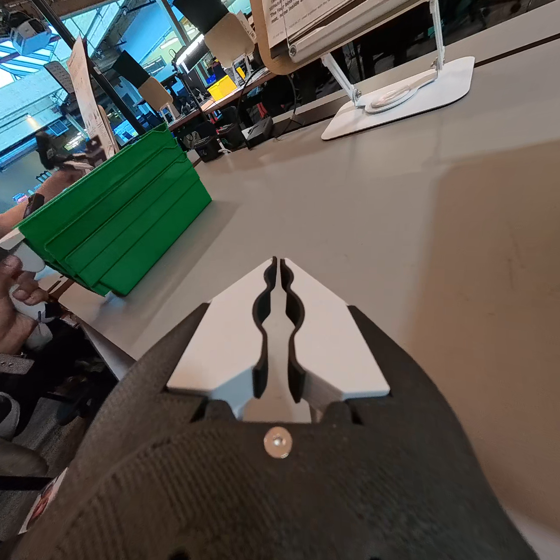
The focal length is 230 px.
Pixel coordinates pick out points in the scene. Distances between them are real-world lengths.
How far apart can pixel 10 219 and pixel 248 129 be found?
842mm

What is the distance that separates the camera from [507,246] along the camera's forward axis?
0.172 m

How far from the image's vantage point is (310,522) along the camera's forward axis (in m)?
0.040

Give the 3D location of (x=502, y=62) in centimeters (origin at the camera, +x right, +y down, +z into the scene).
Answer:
(32.0, -31.2, 33.7)

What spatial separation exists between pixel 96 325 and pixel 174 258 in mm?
165

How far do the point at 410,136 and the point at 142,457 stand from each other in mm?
417

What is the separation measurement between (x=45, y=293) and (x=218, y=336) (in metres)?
0.461

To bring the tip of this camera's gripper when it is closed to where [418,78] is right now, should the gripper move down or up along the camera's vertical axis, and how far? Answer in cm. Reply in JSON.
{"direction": "up", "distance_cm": 34.4}

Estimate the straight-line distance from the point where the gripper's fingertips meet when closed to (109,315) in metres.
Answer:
0.377

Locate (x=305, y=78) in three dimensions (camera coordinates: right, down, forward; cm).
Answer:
(17.7, -140.4, 163.3)

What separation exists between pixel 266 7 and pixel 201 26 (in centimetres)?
189.7

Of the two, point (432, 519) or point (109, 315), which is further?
point (109, 315)

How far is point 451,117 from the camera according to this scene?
308 mm

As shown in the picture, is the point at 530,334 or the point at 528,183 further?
the point at 528,183

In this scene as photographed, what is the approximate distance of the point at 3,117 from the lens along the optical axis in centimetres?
439.3

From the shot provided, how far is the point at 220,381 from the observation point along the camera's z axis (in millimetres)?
66

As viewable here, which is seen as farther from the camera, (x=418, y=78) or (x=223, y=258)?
(x=418, y=78)

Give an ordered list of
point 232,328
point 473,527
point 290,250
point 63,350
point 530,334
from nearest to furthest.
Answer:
point 473,527
point 232,328
point 530,334
point 290,250
point 63,350

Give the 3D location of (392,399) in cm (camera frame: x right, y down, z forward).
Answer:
(3.0, 3.1, 6.2)

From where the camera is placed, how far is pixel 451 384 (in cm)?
13.7

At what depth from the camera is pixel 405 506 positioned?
42mm

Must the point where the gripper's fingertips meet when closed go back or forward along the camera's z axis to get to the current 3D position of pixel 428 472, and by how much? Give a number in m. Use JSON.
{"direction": "back", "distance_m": 0.107}

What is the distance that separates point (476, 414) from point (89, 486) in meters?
0.165

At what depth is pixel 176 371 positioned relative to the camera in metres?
0.068

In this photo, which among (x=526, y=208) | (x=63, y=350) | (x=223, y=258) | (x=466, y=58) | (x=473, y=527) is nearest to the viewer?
(x=473, y=527)

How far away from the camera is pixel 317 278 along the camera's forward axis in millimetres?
236

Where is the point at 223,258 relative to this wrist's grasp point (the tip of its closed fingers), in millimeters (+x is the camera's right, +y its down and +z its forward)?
(-83, -16, 190)
